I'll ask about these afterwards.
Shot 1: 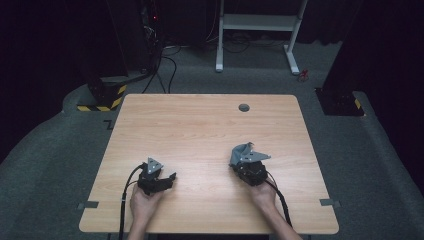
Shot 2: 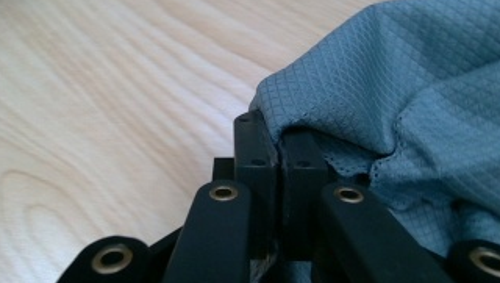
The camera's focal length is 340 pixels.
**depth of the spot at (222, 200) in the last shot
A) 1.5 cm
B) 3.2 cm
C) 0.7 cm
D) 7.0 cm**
D

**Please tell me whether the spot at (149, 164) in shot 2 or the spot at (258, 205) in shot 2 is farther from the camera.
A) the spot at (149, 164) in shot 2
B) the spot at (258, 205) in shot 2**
A

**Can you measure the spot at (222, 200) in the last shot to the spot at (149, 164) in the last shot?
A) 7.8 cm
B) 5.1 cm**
A

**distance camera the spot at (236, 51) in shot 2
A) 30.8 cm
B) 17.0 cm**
B

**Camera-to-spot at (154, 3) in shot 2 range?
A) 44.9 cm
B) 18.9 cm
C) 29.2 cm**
B

